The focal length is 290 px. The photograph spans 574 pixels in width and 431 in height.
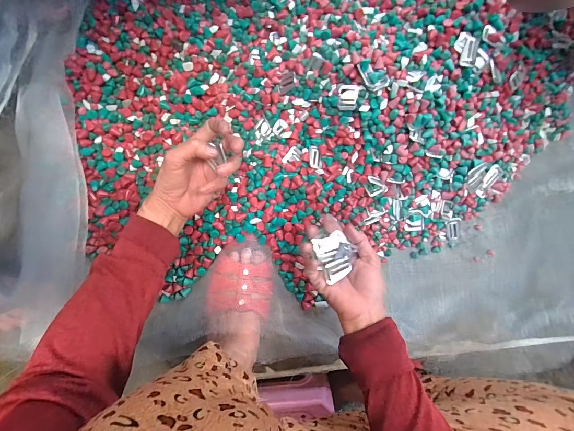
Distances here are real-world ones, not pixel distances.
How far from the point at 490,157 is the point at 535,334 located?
0.345 meters

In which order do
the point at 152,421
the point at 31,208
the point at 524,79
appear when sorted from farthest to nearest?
1. the point at 524,79
2. the point at 31,208
3. the point at 152,421

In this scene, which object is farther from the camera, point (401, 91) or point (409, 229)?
point (409, 229)

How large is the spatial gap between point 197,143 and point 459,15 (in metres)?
0.425

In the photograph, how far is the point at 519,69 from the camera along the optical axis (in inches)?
18.60

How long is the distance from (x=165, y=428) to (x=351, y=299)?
249 mm

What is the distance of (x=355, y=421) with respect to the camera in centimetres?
42.2

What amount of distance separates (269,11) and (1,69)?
0.369 metres

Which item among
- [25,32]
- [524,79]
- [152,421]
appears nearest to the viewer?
[152,421]

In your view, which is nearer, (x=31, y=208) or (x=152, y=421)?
(x=152, y=421)

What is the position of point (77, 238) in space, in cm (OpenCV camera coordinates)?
(-28.5, 3.1, 39.6)

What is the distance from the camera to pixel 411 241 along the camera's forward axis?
0.508 metres

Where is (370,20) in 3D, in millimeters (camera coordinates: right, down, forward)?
(126, -293, 440)

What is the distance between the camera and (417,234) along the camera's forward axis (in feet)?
1.662

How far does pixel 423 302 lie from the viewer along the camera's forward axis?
19.97 inches

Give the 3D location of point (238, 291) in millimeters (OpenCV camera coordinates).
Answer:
(-72, 114, 441)

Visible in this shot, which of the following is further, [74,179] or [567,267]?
[567,267]

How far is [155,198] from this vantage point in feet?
1.117

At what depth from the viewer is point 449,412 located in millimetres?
391

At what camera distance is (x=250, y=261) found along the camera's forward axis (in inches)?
18.01

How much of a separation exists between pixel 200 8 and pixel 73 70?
21.7 centimetres

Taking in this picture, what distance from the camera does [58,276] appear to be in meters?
0.380

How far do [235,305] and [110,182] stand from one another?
0.265m
